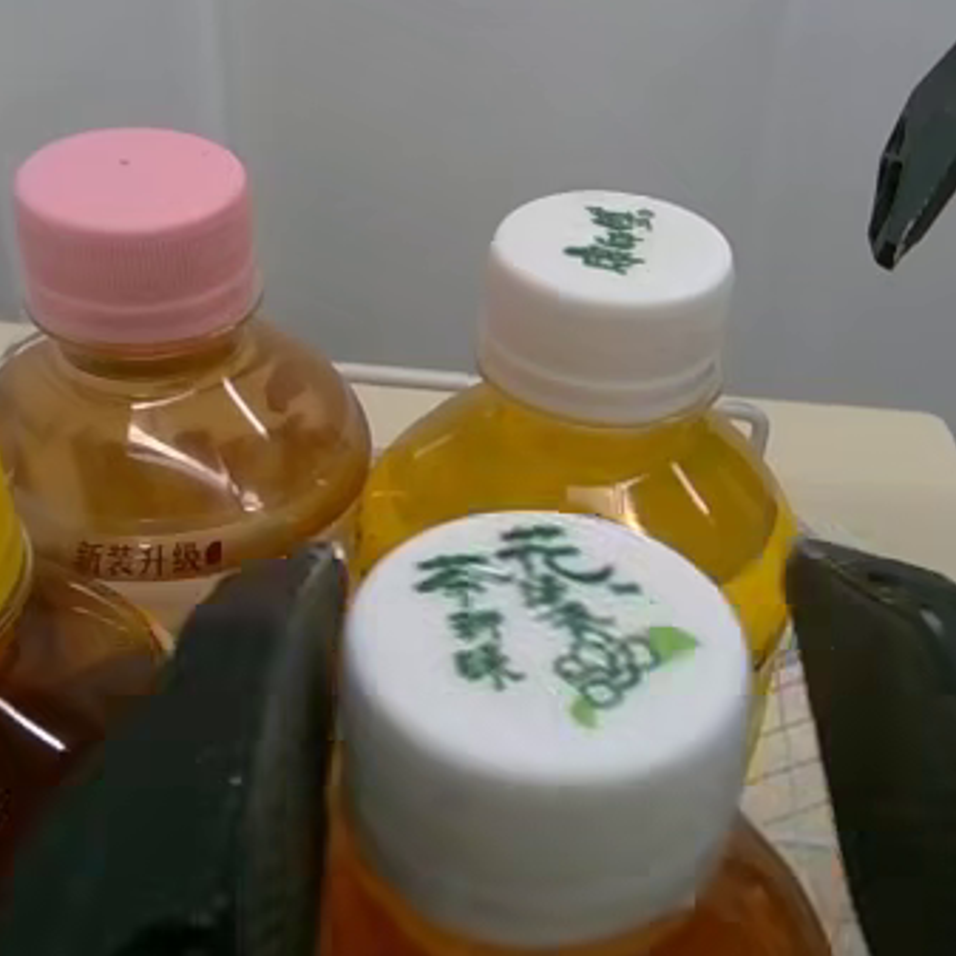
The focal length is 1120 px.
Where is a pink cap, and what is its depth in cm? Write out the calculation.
Pixel: (137, 214)
Edge pixels: (19, 251), (250, 221)
Span in the image = √((250 − 19)² + (251 − 221)²) = 233 px
True span ≈ 2.8 cm
Distance from the camera = focal length × true span ÷ span in the image = 1120 × 2.8 ÷ 233 = 13.5 cm
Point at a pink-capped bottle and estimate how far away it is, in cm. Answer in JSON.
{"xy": [180, 446], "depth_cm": 15.0}
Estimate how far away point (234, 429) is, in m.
0.15
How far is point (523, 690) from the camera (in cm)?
7.4
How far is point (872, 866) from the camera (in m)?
0.09
